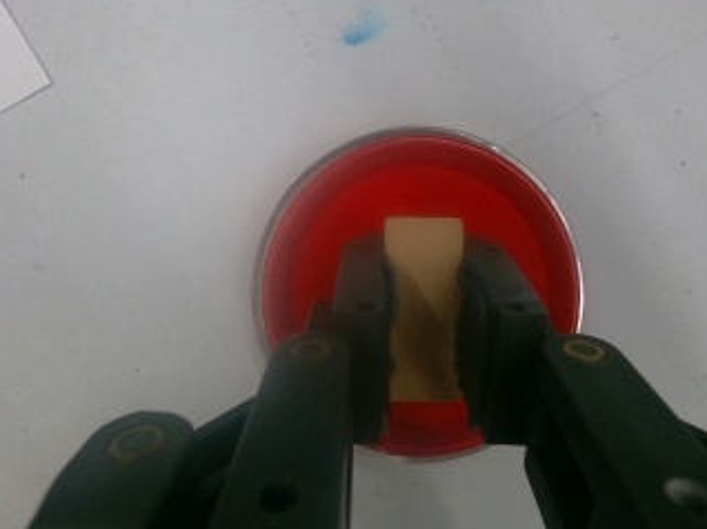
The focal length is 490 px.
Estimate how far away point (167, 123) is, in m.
0.124
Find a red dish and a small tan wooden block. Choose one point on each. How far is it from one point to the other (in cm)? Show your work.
Red dish: at (407, 172), depth ≈ 11.9 cm
Small tan wooden block: at (423, 243), depth ≈ 9.5 cm
Difference across the image ≈ 1.8 cm
Depth difference = 11.9 − 9.5 = 2.4 cm
Straight-line distance = √(difference across the image² + depth difference²) = √(1.8² + 2.4²) = 3.0 cm
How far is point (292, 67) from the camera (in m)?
0.127
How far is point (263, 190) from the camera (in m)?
0.126
